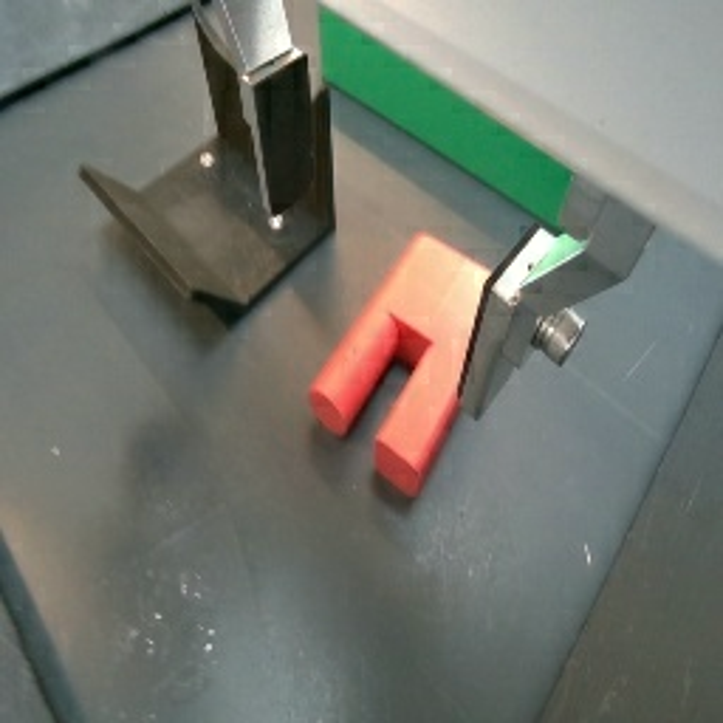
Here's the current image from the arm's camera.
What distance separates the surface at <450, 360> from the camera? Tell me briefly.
In camera coordinates, the surface at <450, 360> has a depth of 8.4in.
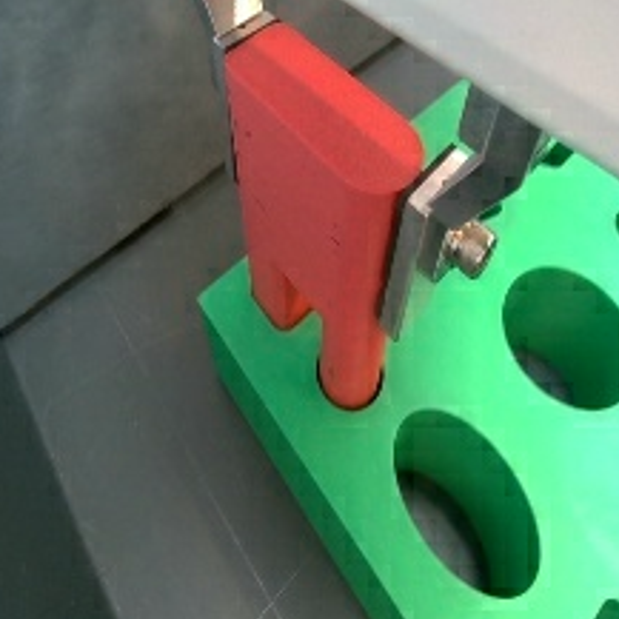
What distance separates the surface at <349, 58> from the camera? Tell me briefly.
In camera coordinates, the surface at <349, 58> has a depth of 13.4in.
